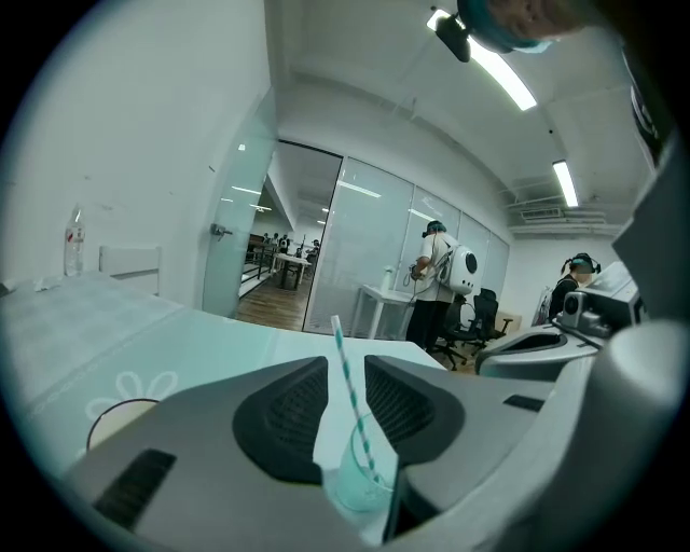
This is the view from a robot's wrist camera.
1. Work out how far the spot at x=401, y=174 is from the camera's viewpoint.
2.06 metres.
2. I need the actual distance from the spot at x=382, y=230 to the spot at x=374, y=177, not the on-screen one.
0.73 metres.
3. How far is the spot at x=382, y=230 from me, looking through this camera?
2.10 metres.
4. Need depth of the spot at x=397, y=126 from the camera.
1.93 metres.
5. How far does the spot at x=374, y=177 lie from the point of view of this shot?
1.98 metres.
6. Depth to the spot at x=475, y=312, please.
2.31 metres.
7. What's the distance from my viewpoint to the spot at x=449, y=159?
2.23 metres.
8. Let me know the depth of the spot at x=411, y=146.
2.03 metres.
